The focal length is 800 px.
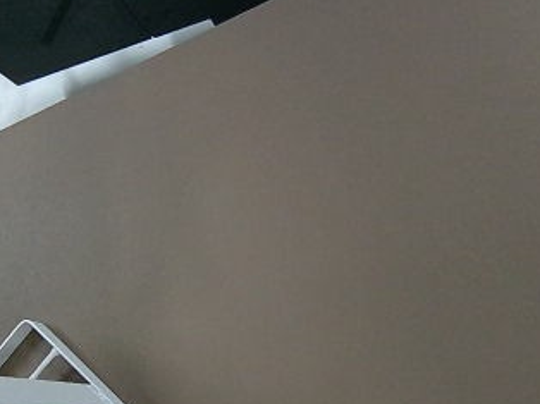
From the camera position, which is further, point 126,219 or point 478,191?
point 126,219

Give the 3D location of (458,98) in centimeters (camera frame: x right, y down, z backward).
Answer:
(9.9, -5.4, -43.0)

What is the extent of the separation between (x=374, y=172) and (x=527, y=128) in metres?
0.08

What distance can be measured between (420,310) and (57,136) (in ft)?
0.78

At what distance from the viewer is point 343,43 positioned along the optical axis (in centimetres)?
45.4

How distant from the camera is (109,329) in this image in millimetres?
444

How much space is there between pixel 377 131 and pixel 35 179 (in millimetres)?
203

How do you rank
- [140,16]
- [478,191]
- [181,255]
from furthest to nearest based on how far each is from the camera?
[140,16], [181,255], [478,191]

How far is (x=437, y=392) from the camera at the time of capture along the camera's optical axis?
393 millimetres

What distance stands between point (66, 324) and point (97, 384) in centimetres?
4.5

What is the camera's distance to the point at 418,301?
40.7 centimetres

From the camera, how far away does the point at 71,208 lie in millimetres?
468

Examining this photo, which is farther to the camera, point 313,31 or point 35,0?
point 35,0

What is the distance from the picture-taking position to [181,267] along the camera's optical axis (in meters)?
0.44

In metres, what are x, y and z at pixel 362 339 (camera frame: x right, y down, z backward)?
(0.048, 0.071, -0.409)

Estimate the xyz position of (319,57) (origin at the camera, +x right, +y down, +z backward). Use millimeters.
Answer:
(27, -80, -455)

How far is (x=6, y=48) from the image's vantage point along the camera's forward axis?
53.4 centimetres

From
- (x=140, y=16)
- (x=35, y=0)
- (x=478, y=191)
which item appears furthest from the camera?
(x=140, y=16)

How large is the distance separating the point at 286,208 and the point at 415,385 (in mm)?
117

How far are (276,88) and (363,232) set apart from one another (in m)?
0.10

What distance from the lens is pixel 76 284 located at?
456 mm

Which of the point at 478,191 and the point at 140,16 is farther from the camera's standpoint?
the point at 140,16

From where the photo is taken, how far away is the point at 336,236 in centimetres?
42.7
